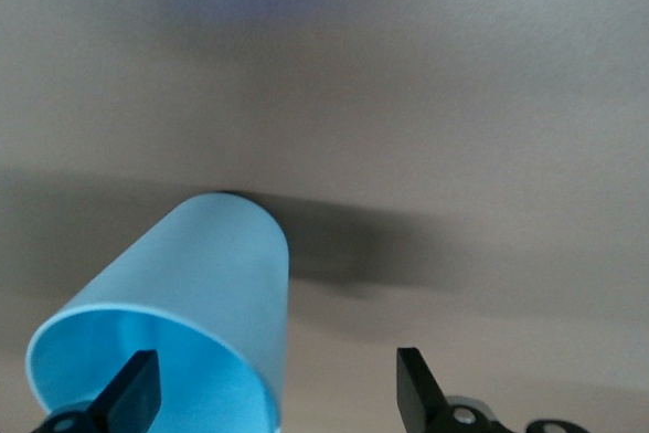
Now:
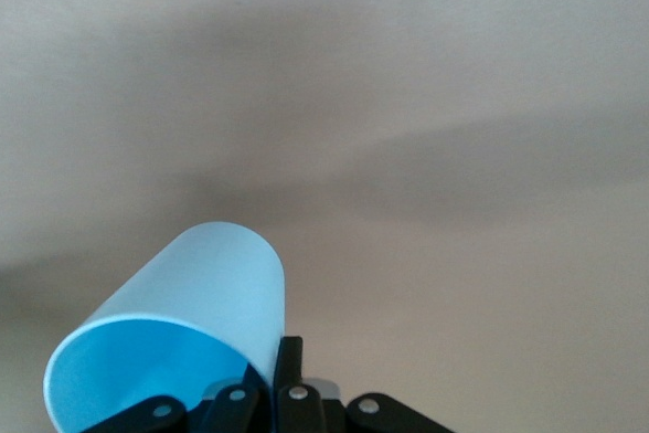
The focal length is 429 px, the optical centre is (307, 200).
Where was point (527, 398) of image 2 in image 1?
out of view
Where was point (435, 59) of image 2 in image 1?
[53, 51]
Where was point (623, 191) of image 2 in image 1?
[321, 300]
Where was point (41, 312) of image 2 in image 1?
out of view
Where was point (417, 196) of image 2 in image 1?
[58, 238]
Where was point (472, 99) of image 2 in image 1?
[115, 127]
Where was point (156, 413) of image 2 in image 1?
on the gripper
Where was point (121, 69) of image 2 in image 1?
out of view
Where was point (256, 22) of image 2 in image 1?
out of view
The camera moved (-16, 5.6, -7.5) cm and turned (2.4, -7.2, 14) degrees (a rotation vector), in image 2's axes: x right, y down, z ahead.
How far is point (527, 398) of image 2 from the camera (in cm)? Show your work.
In image 1: out of view, so can't triangulate
Estimated depth ≈ 37.4 cm
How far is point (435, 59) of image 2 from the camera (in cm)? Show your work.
In image 1: (53, 51)
Lens distortion: small
Without the rotation = (53, 51) rotated by (-2.4, 7.2, -14) degrees = (99, 134)
Disparity in x = 99 − 435 = -336 px
Pixels from centre = 99 − 307 = -208 px
Depth = (focal length × move right − pixels from centre × move ahead) ÷ disparity = (429 × (-16) − (-208) × (-7.5)) ÷ (-336) = (-6864 − 1560) ÷ (-336) = -8424 ÷ (-336) = 25.1 cm
